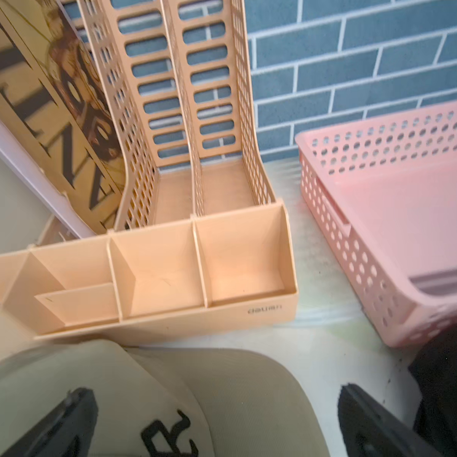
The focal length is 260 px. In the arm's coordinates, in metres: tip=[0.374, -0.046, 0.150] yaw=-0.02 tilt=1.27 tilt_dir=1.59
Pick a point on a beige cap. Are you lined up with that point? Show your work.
Beige cap: pixel (235, 388)
Going straight down, the gripper lands at: (238, 452)
Error right in the image ~ 0.000 m
Error up in the image ~ 0.040 m
Image right, in the arm's axes = (cos(yaw), sin(yaw)) = (cos(-0.02), sin(-0.02)) = (1.000, -0.020)
Image up, in the arm's axes = (-sin(yaw), cos(yaw)) = (0.020, 1.000)
Move = error right * image right + error up * image up = 0.000 * (1.000, -0.020) + 0.040 * (0.020, 1.000) = (0.001, 0.040) m
Goal = tip + move = (0.374, -0.046) + (0.001, 0.040) = (0.375, -0.006) m
Length of the move = sqrt(0.001**2 + 0.040**2) = 0.040 m
Lined up (within 0.02 m)? 0.040 >= 0.02, so no
